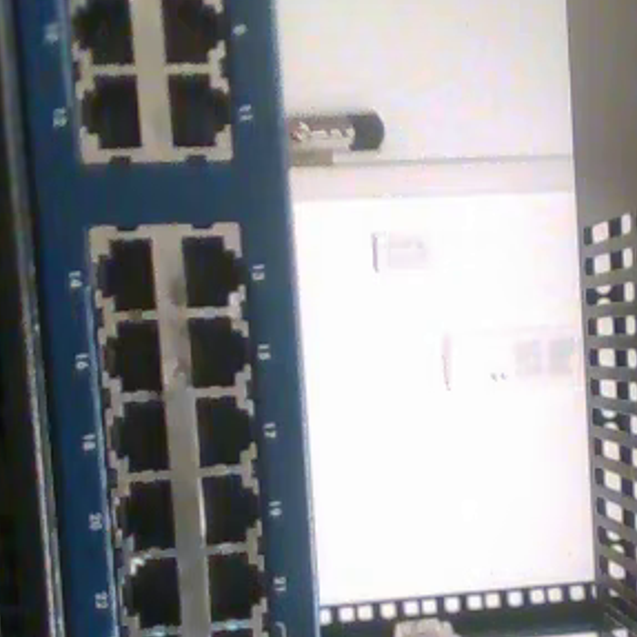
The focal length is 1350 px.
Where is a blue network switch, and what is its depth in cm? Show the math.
Position in the image: (147, 67)
Opposite edges: (55, 463), (302, 443)
Size in the image = sqrt((302 - 55)**2 + (463 - 443)**2) = 248 px
Actual size ~ 4.3 cm
Distance from the camera = focal length * actual size / size in the image = 1350 * 4.3 / 248 = 23.4 cm
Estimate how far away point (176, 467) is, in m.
0.241
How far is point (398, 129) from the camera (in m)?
3.500
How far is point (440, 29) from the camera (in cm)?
352.8
